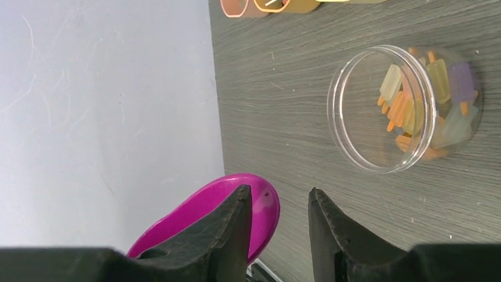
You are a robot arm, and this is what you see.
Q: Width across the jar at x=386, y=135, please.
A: 10.1 cm
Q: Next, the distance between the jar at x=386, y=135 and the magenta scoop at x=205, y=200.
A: 13.8 cm
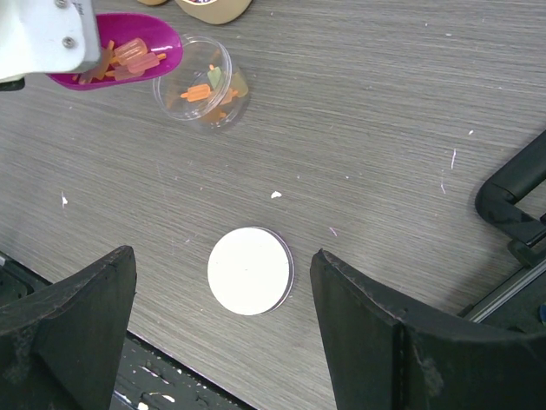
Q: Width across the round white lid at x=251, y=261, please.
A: 8.3 cm
